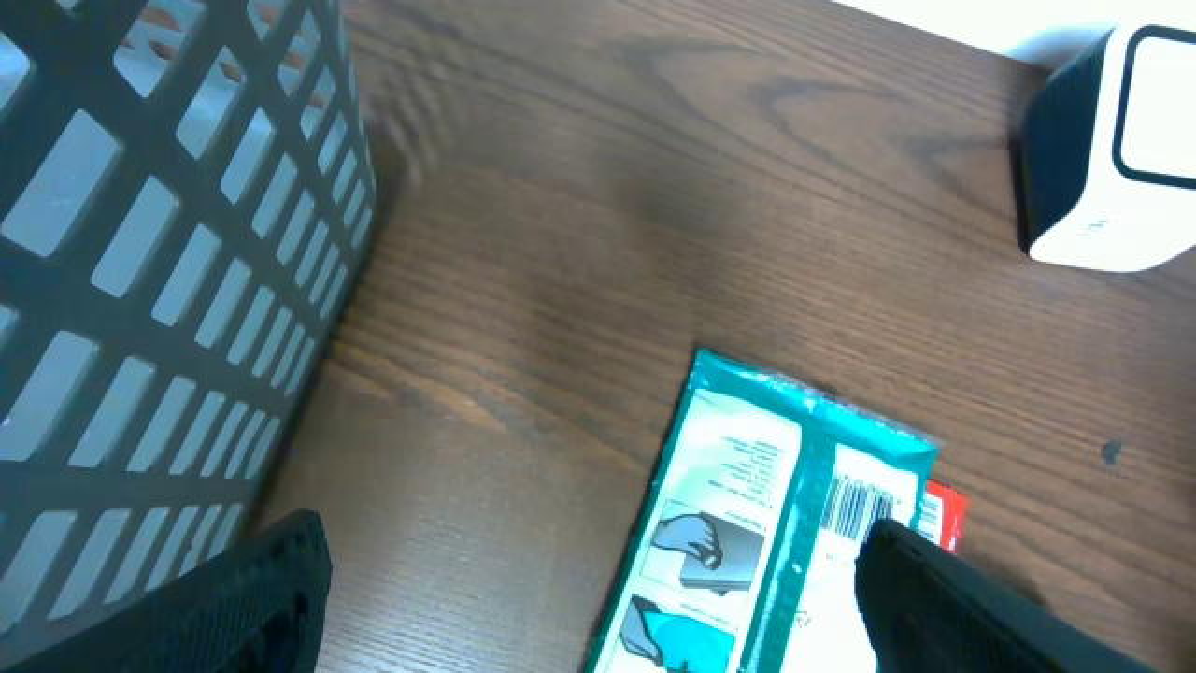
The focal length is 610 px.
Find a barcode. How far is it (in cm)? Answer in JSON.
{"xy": [862, 503], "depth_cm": 30.7}
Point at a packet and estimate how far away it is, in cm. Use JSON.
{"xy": [787, 468], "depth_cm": 30.7}
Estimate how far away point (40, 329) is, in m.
0.113
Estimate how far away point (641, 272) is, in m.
0.346
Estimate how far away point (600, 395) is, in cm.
32.3
